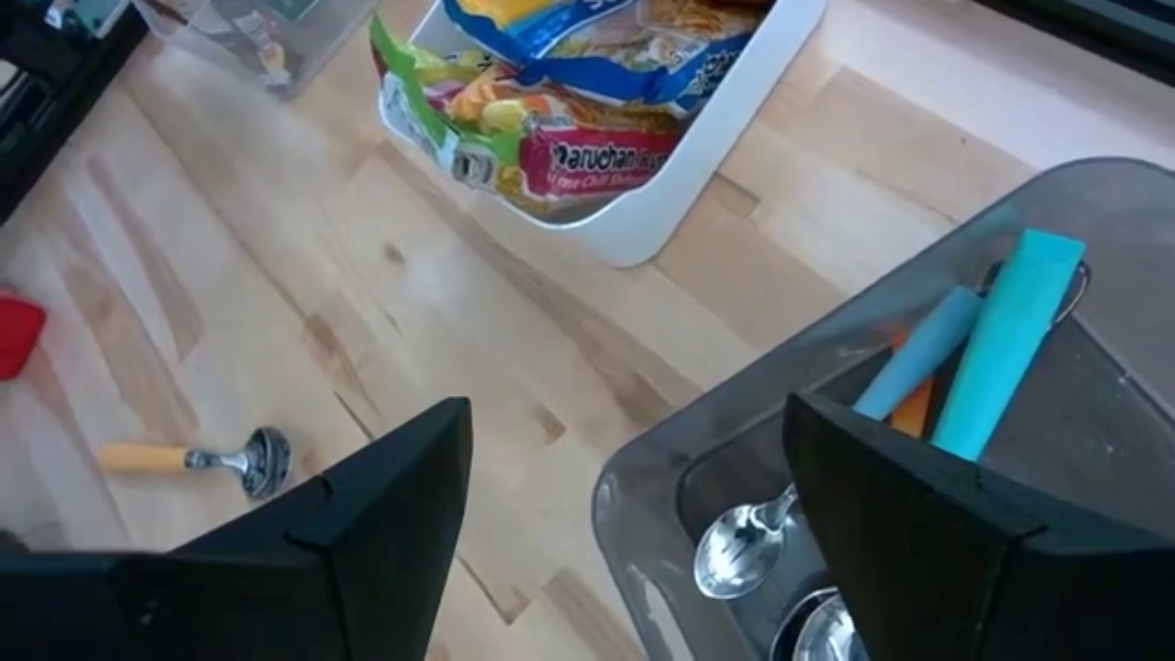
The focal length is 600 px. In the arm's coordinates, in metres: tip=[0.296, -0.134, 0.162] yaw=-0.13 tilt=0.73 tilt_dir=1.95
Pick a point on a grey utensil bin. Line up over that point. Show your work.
Grey utensil bin: at (1087, 408)
Where the gripper would land: (765, 462)
Offset right in the image ≈ 0.117 m
Offset up in the image ≈ 0.017 m
Image right, in the arm's axes = (cos(yaw), sin(yaw)) = (cos(-0.13), sin(-0.13)) = (0.992, -0.130)
Image up, in the arm's axes = (-sin(yaw), cos(yaw)) = (0.130, 0.992)
Move = offset right × image right + offset up × image up = 0.117 × (0.992, -0.130) + 0.017 × (0.130, 0.992) = (0.118, 0.002) m
New position = tip + move = (0.296, -0.134) + (0.118, 0.002) = (0.414, -0.132) m
Length of the move = √(0.118² + 0.002²) = 0.118 m
Already lined up (within 0.02 m)? 0.118 ≥ 0.02, so no
